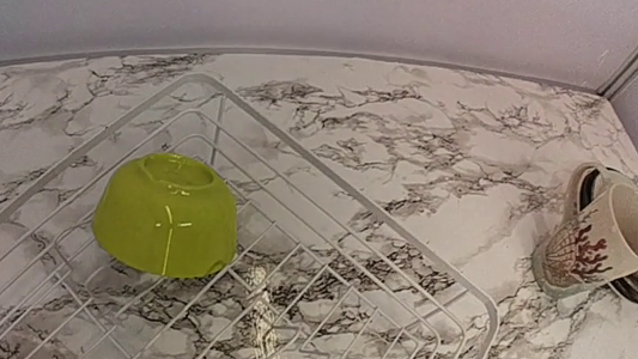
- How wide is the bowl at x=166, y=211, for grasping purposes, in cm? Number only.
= 9.9
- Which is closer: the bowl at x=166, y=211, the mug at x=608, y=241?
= bowl
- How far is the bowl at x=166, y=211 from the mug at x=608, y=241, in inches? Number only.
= 15.3
